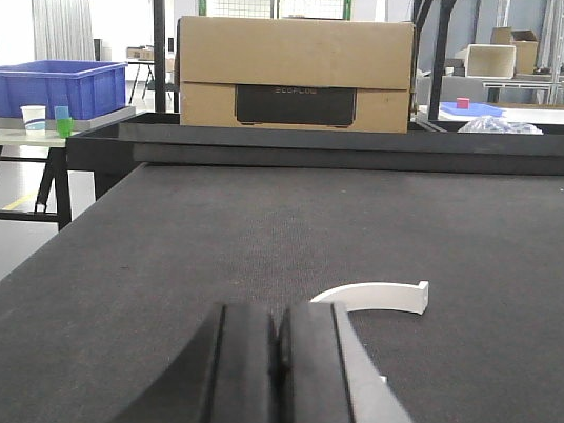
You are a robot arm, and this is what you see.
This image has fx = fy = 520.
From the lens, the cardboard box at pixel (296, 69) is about 102.8 cm away.
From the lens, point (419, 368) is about 41.7 cm away.
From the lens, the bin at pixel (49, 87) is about 161.4 cm away.
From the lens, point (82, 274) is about 56.4 cm away.
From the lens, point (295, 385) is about 8.4 cm away.
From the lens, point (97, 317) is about 47.6 cm away.
